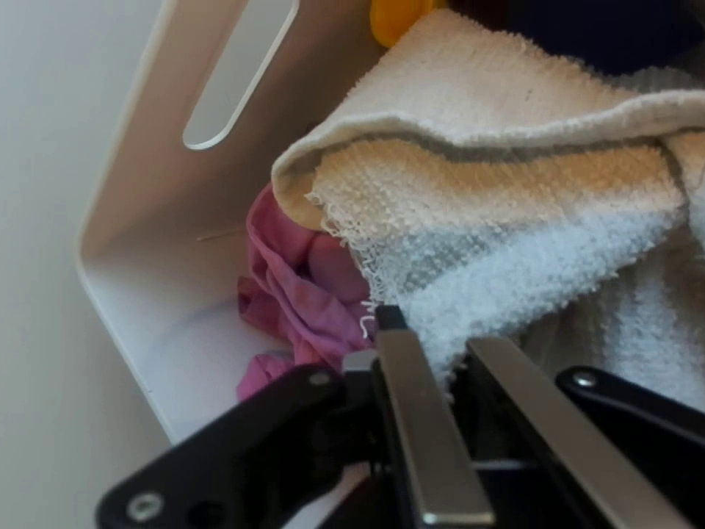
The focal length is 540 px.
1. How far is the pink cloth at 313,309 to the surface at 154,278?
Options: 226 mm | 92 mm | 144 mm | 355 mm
144 mm
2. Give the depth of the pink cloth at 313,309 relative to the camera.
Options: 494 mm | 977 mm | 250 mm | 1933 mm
250 mm
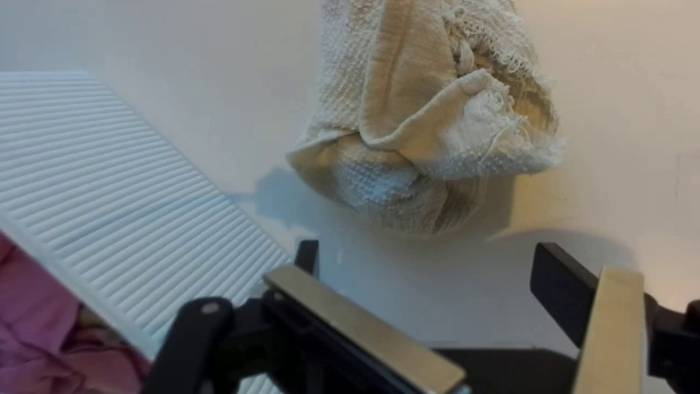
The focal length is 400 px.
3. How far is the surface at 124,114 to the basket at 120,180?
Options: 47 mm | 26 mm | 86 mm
86 mm
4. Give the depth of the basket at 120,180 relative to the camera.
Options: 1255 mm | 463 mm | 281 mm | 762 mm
281 mm
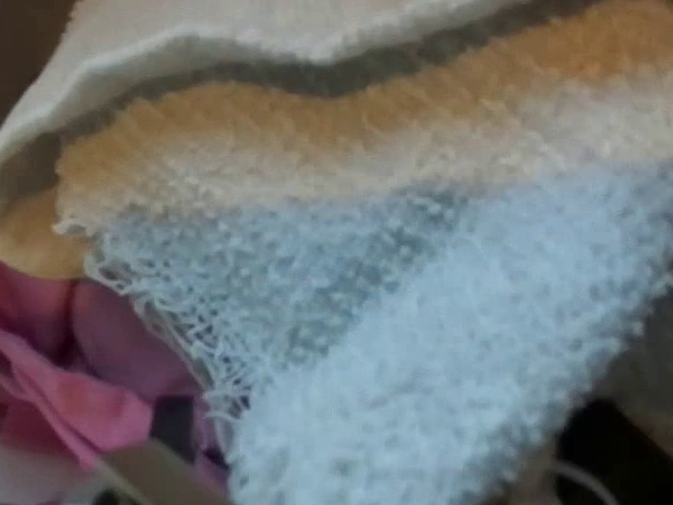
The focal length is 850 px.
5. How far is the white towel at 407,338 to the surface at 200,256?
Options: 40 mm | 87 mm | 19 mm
40 mm
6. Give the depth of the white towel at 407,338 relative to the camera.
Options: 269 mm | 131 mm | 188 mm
131 mm
